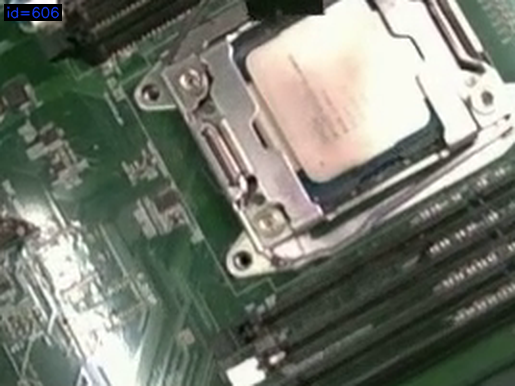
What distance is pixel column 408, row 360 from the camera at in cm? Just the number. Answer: 20.9
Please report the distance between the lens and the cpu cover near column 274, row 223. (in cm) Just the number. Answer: 21.6
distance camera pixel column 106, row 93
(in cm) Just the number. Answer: 23.4
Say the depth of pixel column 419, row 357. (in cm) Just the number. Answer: 20.8
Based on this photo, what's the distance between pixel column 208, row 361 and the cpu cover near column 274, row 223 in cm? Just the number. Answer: 4.5
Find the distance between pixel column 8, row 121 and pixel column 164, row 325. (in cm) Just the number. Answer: 7.7
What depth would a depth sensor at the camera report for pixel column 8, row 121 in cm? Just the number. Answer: 23.8
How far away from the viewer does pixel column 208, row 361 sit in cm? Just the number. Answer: 22.0
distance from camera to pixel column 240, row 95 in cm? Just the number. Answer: 22.1
